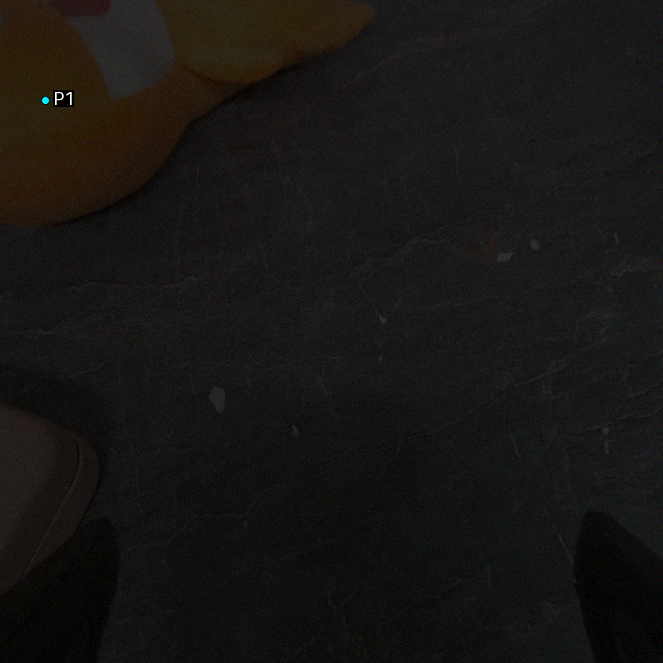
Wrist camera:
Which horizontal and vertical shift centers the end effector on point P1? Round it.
11 centimeters left, 7 centimeters up
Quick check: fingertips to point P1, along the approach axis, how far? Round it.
12 centimeters
